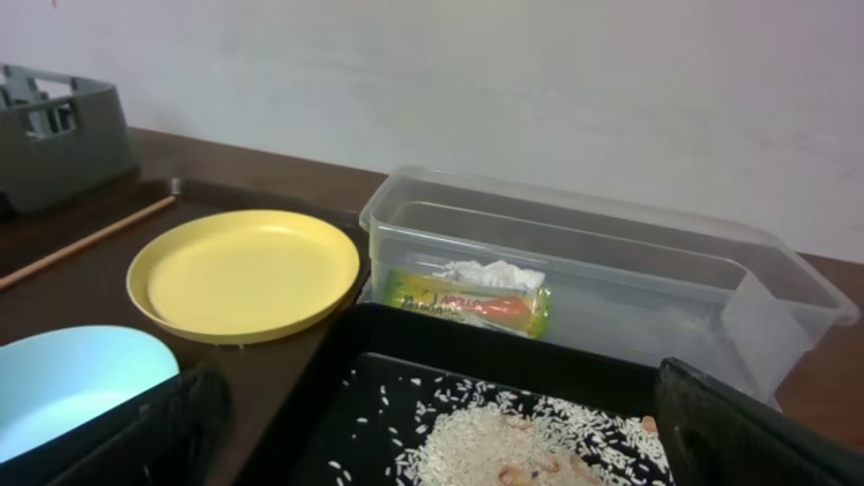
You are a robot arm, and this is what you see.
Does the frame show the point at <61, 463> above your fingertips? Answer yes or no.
No.
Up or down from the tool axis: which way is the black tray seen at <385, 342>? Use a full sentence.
To aim directly at the black tray seen at <385, 342>, the end effector must shift, in its own frame, down.
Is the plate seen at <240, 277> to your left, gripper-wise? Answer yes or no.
Yes.
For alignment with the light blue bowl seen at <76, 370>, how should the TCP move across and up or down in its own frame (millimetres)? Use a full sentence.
Aligning the claw with the light blue bowl seen at <76, 370> in the gripper's frame takes 211 millimetres to the left and 107 millimetres down.
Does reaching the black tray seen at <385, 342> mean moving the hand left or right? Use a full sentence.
The lateral correction needed for the black tray seen at <385, 342> is to the left.
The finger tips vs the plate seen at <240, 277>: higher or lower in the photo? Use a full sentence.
The finger tips are lower in the photo.
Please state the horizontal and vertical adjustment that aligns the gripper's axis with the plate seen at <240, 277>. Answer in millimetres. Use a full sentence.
In the tool frame, pointing the fingers straight at the plate seen at <240, 277> calls for a shift of 166 millimetres to the left and 117 millimetres down.
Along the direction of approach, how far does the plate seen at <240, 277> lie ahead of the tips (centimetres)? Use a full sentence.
The forward distance from the fingertips along the tool axis to the plate seen at <240, 277> is 26.3 centimetres.
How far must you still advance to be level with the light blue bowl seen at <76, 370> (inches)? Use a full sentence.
The forward distance from the fingertips along the tool axis to the light blue bowl seen at <76, 370> is 5.1 inches.
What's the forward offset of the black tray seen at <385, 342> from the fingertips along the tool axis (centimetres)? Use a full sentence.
The approach-axis offset between the TCP and the black tray seen at <385, 342> is 19.0 centimetres.
